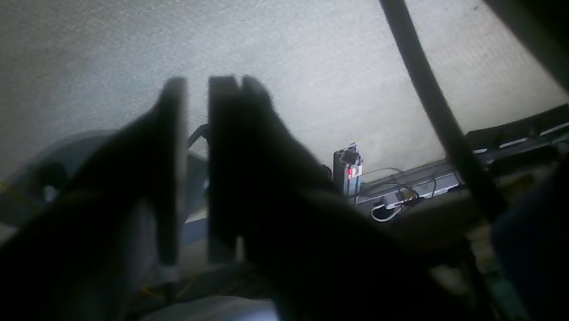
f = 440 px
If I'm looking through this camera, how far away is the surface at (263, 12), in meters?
0.784
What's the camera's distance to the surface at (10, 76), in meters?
0.715
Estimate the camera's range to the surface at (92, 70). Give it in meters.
0.764
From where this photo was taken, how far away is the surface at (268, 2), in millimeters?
772
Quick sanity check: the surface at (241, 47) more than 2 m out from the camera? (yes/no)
no
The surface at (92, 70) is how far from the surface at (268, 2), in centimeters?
34.7
